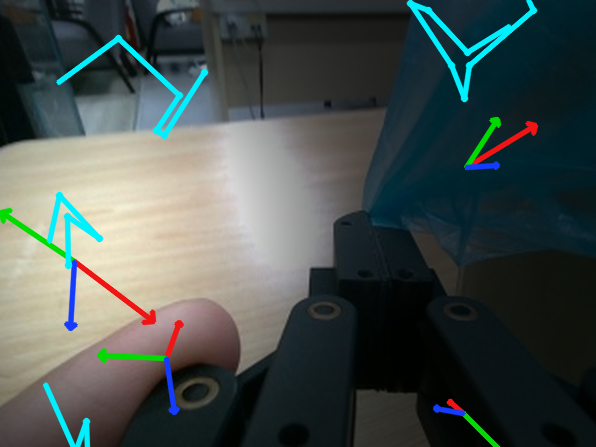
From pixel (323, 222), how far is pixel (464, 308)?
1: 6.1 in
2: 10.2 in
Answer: 2
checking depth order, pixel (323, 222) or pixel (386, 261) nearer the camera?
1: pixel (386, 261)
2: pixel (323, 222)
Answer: 1
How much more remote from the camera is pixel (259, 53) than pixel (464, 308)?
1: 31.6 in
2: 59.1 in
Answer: 2
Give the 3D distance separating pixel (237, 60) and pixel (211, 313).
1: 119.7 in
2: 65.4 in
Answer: 2
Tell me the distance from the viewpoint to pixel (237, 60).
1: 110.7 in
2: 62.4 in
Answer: 2
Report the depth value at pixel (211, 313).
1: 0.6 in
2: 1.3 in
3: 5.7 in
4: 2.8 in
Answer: 4
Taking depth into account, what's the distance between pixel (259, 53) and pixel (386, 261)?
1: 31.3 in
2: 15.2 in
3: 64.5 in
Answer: 3
